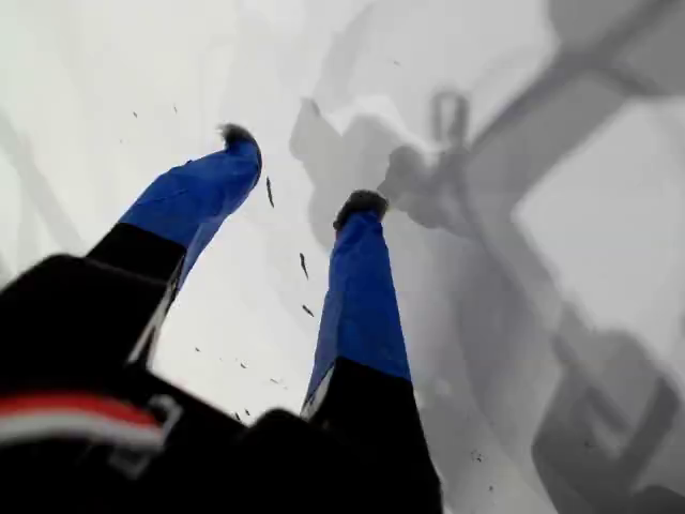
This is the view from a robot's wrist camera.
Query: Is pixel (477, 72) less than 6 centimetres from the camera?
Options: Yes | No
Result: No
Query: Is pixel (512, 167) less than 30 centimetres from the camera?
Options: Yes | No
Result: Yes
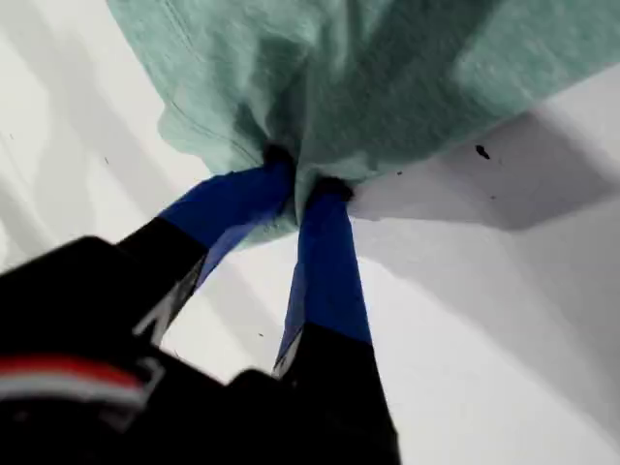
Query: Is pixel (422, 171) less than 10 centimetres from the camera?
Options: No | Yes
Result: No
